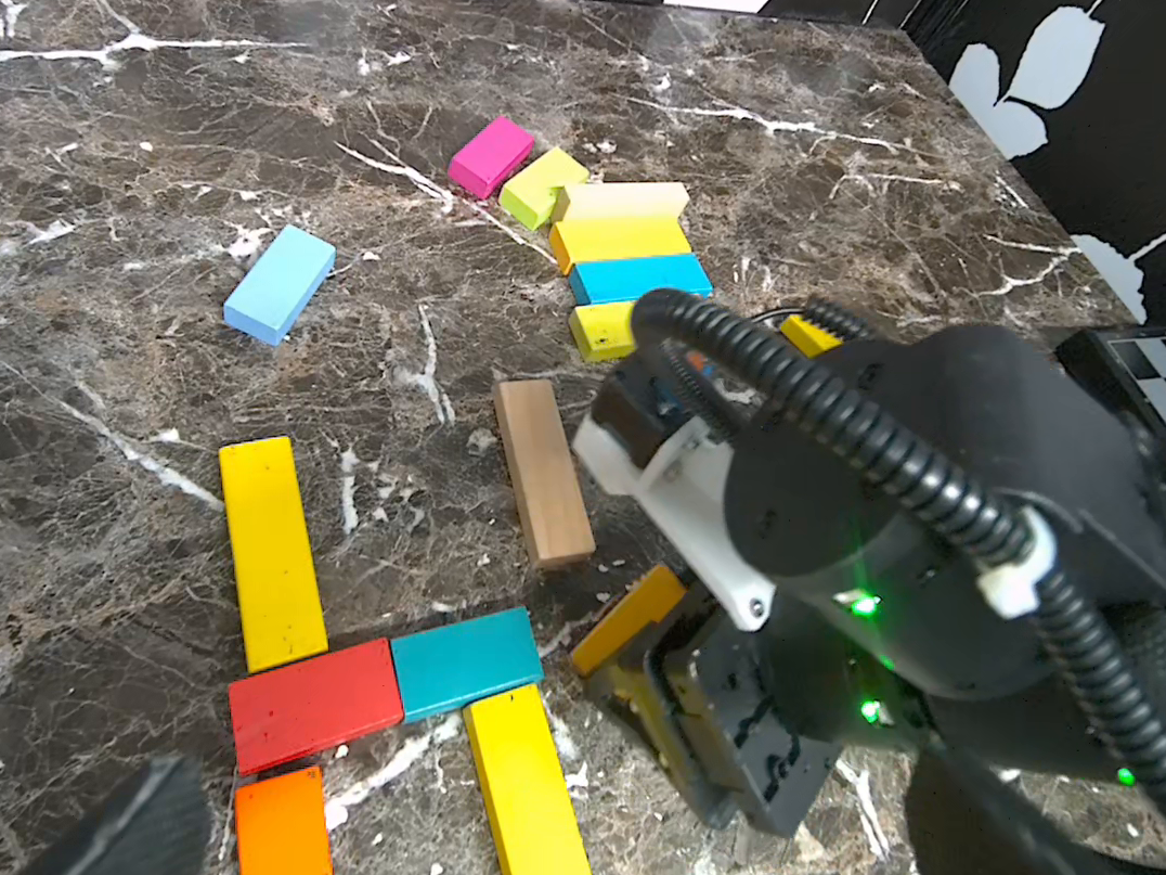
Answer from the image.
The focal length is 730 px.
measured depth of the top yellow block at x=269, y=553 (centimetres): 30
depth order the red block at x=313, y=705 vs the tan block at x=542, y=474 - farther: tan block
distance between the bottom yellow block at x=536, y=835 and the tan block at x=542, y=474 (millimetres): 143
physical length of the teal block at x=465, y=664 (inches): 2
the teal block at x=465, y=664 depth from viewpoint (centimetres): 30
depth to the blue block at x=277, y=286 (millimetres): 366
